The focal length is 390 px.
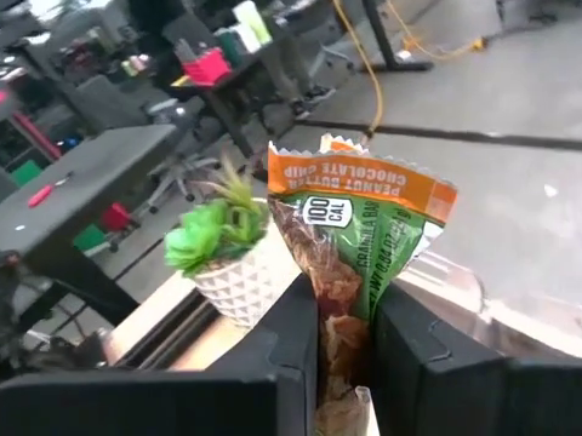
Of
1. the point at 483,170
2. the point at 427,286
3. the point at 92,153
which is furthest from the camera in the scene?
the point at 483,170

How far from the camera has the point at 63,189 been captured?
964 mm

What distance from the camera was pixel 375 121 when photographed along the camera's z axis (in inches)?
103.08

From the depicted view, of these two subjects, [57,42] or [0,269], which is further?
[57,42]

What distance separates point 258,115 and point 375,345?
3229 mm

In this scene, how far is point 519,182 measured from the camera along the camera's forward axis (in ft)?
5.45

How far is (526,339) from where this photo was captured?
0.32 meters

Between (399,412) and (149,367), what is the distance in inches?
21.71

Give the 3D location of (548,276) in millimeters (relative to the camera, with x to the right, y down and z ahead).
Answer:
(862, 196, 1300)

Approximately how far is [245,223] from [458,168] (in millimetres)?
1725

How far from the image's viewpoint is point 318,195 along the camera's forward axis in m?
0.09

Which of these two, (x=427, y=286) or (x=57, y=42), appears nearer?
(x=427, y=286)

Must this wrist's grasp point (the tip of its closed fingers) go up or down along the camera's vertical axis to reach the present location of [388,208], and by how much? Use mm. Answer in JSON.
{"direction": "up", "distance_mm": 21}

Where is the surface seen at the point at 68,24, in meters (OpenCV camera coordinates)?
(-1.737, -1.512, 3.077)

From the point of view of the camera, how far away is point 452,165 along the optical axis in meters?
1.95

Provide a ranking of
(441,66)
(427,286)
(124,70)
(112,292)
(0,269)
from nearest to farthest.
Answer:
(427,286)
(0,269)
(112,292)
(441,66)
(124,70)

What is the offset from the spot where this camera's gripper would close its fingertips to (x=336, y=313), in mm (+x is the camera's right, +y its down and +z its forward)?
(-1, 3, -18)

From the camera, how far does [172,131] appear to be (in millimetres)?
945

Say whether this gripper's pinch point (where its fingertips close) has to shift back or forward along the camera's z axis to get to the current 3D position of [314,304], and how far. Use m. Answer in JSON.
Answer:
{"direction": "back", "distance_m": 0.027}

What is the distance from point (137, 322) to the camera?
2.092ft

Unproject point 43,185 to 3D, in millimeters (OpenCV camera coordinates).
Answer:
(-681, -89, 1084)

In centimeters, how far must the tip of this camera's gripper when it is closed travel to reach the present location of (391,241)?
2.5

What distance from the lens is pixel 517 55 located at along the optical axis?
7.903 ft

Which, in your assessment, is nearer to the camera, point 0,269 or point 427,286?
point 427,286

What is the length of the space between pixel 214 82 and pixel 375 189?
7.177 feet

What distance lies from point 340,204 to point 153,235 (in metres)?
2.80

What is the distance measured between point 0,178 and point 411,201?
10.120ft
